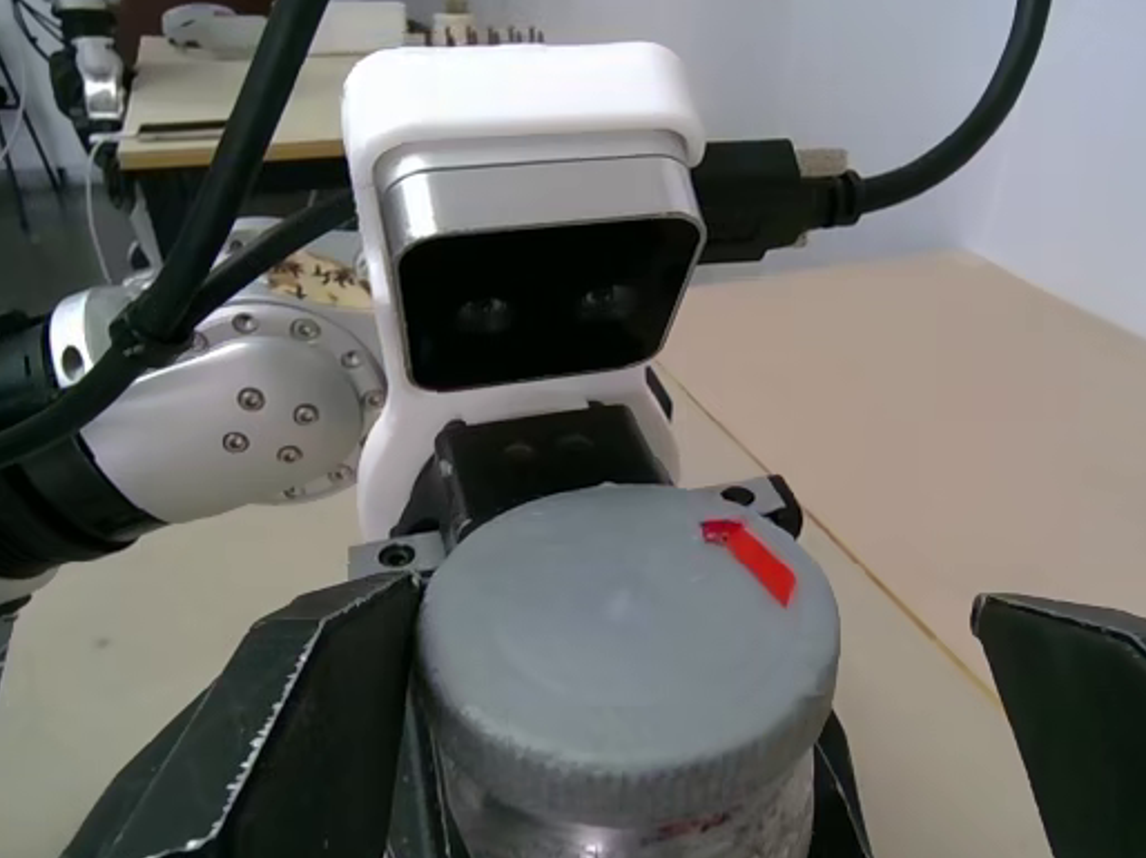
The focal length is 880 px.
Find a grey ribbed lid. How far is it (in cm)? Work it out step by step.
Position in the image: (618, 678)
Edges: (422, 655), (837, 655)
Size in the image = 837 − 422 = 415 px
Real size ≈ 4.4 cm
Distance from the camera = focal length × real size / size in the image = 880 × 4.4 / 415 = 9.3 cm
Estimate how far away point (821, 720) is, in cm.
9.3
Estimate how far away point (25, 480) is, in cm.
20.6
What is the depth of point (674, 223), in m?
0.112
